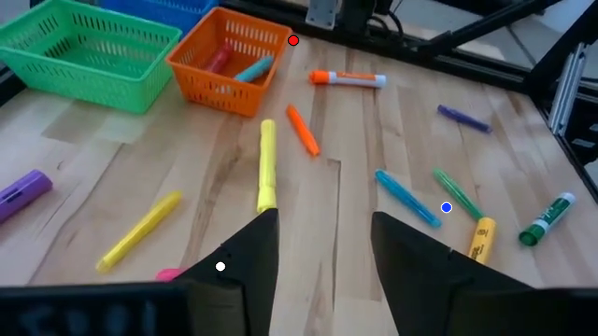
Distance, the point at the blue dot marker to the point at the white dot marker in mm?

around 336 mm

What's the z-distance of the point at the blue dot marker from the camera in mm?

around 345 mm

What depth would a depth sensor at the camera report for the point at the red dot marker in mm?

around 510 mm

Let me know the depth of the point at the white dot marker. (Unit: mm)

around 65 mm

